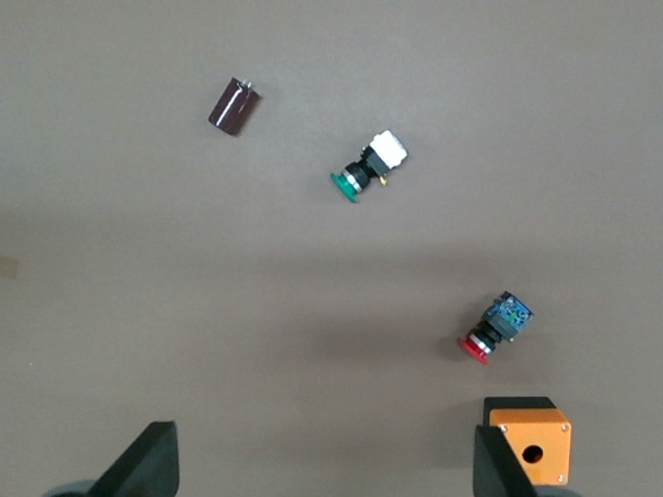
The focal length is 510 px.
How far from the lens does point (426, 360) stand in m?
0.566

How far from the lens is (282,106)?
0.536 m

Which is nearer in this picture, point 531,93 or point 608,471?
point 531,93

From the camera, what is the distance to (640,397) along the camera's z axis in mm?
554

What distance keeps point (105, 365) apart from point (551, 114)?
57.0 cm

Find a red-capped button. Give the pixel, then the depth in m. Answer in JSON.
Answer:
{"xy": [493, 328], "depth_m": 0.530}

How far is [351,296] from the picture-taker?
0.562 metres

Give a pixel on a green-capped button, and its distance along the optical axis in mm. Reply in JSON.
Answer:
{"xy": [368, 170], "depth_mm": 517}

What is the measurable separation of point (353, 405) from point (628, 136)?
0.422m

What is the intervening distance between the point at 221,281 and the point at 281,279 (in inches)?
2.64

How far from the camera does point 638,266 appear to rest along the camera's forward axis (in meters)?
0.533

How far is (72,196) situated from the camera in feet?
1.864

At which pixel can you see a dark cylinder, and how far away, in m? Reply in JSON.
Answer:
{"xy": [234, 106], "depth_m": 0.517}

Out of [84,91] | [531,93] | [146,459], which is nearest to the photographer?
[146,459]

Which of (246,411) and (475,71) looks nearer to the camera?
(475,71)

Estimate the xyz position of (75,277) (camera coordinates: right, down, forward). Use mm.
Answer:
(-287, 32, 582)

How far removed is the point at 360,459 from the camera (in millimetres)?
590

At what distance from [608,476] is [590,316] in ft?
0.655

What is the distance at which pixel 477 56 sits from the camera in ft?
1.684

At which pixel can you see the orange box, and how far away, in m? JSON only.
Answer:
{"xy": [530, 440], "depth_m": 0.507}

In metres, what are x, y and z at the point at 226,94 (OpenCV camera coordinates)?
(-0.105, -0.155, 0.517)
